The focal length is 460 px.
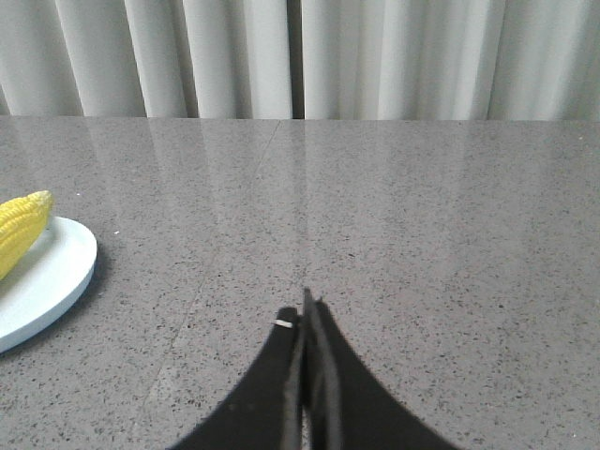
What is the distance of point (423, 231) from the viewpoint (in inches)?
17.30

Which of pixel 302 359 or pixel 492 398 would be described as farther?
pixel 492 398

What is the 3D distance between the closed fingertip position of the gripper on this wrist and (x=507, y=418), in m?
0.210

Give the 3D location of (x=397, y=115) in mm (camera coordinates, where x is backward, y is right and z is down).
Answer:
(-711, 154, -151)

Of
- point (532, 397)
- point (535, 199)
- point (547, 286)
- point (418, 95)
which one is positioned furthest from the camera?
point (418, 95)

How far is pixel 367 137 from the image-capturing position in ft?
2.129

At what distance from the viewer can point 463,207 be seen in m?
0.475

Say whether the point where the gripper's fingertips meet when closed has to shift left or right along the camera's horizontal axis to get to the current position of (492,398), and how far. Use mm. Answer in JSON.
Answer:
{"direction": "right", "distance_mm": 115}

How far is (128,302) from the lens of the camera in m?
0.367

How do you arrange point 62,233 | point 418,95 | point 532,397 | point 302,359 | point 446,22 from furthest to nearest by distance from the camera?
point 418,95 > point 446,22 > point 62,233 > point 532,397 > point 302,359

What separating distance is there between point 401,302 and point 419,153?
29.2cm

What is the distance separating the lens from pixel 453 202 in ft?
1.584

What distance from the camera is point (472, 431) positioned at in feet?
0.858

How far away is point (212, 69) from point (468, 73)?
1.248ft

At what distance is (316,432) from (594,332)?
32.8 centimetres

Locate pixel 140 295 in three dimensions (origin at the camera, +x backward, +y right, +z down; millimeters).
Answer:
(-373, -126, 66)

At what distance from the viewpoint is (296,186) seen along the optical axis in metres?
0.529

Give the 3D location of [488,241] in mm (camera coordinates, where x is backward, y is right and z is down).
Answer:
(-420, 174, 25)

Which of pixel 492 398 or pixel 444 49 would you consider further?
pixel 444 49

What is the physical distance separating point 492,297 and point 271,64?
1.598 feet

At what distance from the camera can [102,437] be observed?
10.49 inches

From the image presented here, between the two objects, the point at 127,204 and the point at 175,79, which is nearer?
the point at 127,204

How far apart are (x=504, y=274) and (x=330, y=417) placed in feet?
1.159

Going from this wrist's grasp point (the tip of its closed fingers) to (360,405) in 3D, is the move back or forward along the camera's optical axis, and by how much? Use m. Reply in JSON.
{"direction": "back", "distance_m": 0.045}

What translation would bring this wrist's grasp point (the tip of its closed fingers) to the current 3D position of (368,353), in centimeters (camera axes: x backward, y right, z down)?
(-19.5, 4.5, 6.2)

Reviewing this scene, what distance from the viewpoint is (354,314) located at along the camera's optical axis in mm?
345
